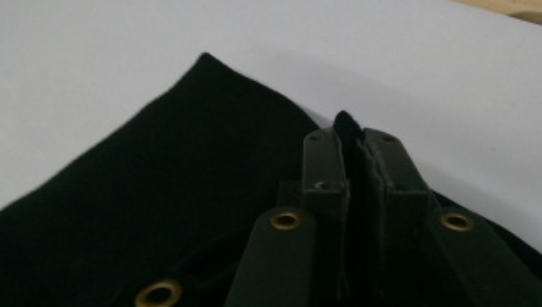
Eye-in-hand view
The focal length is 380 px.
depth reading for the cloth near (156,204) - 7.9 inches.
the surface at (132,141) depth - 8.7 inches.
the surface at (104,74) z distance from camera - 10.1 inches.
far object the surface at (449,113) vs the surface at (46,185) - The surface at (46,185).
